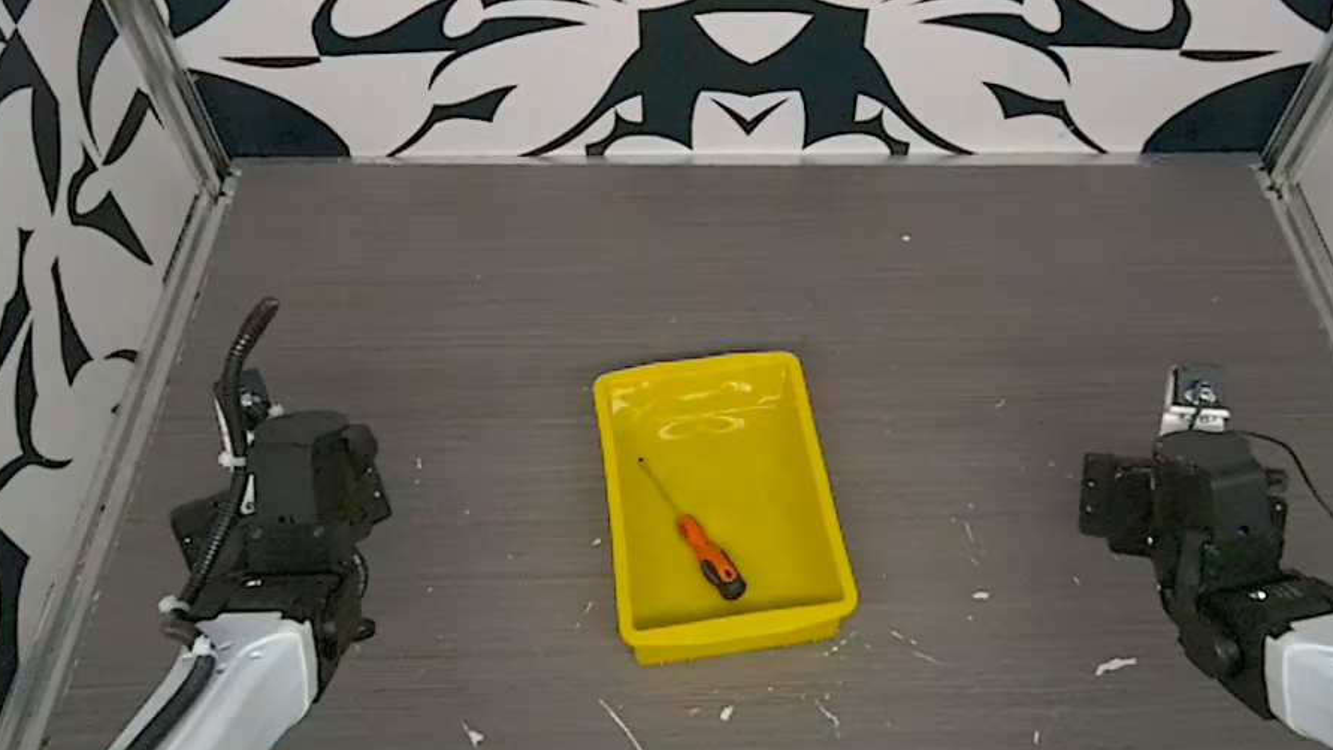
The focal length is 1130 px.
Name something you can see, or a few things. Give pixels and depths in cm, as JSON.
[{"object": "orange black screwdriver", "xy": [715, 571], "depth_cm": 91.3}, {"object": "yellow plastic bin", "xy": [730, 534], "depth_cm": 94.6}]
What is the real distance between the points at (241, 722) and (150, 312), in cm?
74.7
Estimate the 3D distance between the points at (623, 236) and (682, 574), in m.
0.465
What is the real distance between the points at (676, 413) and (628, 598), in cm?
21.9
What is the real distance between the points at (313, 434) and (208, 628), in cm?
13.3
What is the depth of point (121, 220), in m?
1.124
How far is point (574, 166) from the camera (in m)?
1.258
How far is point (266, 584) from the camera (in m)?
0.644
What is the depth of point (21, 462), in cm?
95.5
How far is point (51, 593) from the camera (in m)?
0.981
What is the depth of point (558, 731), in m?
0.857
